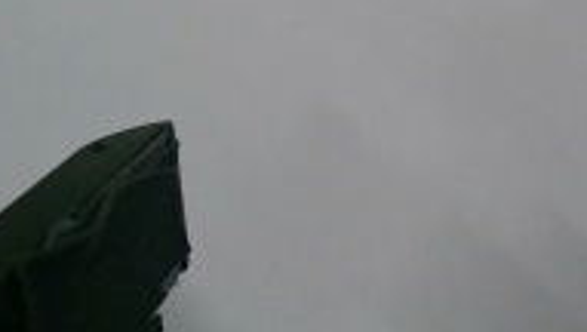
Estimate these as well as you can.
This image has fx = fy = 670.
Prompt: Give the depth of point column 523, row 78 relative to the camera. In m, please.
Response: 0.154 metres

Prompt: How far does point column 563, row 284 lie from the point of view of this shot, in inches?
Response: 5.1 inches

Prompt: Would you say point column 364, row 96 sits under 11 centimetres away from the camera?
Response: No

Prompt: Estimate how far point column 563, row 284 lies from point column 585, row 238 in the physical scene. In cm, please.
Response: 1.1 centimetres

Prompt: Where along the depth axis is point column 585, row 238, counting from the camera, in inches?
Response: 5.2 inches

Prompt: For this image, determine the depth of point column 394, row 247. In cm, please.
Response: 14.4 centimetres

